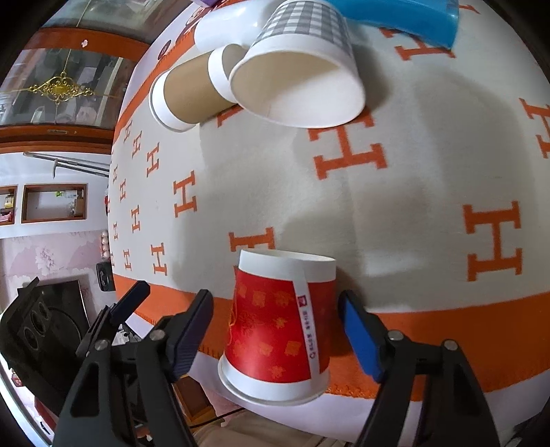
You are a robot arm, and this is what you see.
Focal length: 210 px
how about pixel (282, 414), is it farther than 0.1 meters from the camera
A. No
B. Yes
B
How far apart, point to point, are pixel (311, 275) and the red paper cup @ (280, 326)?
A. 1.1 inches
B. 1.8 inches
A
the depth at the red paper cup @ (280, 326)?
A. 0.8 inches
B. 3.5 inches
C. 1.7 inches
B
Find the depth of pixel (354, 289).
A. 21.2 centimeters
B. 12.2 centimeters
B
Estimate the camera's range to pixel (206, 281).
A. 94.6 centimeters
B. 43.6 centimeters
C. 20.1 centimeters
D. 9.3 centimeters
C
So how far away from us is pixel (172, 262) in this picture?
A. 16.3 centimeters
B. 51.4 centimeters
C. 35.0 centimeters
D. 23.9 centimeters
D
